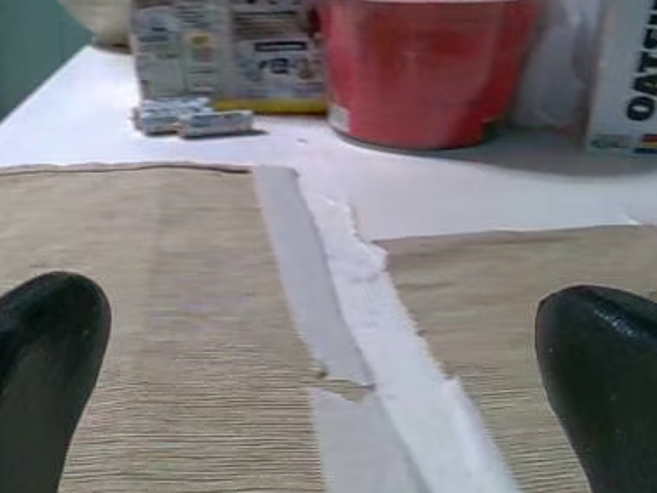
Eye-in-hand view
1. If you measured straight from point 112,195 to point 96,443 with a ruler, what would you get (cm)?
around 17.9 cm
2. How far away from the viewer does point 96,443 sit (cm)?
around 17.4 cm
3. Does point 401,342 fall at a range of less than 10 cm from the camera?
no
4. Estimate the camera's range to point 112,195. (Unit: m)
around 0.330 m
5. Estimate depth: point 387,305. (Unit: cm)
around 24.7 cm
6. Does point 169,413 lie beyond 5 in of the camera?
yes
